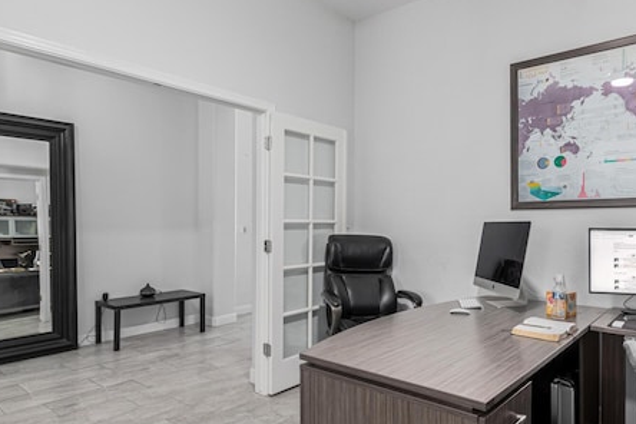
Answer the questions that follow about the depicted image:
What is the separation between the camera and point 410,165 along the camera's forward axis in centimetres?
355

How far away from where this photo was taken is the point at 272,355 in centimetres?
317

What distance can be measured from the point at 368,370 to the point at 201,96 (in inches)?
82.8

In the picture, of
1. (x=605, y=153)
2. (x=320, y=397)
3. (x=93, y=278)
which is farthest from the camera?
(x=93, y=278)

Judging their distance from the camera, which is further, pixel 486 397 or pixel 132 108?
pixel 132 108

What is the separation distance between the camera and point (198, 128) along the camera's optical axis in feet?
18.2

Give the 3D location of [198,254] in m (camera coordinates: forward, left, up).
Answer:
(5.49, 1.42, -0.51)

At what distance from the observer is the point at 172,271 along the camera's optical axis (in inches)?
208

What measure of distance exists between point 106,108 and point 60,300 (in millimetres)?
1934

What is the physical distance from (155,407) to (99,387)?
666mm

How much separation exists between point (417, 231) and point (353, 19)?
1.96 metres

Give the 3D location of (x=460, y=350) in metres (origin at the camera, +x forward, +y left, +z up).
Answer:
(1.67, -0.55, -0.53)

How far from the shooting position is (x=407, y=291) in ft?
11.3

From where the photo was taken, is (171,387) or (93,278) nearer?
(171,387)

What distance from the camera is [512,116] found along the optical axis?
2.97 meters

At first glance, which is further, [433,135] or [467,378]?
[433,135]

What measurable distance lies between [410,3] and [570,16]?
1.26 meters

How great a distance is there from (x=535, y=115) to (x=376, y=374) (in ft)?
7.44

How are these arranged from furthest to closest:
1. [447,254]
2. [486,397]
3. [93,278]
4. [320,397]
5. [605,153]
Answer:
[93,278] → [447,254] → [605,153] → [320,397] → [486,397]

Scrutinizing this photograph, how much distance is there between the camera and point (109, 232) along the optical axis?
15.6 feet

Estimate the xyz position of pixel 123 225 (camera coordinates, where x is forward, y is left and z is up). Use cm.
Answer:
(487, 203, -15)

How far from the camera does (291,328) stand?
344 centimetres

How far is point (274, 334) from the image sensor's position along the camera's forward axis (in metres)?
3.20
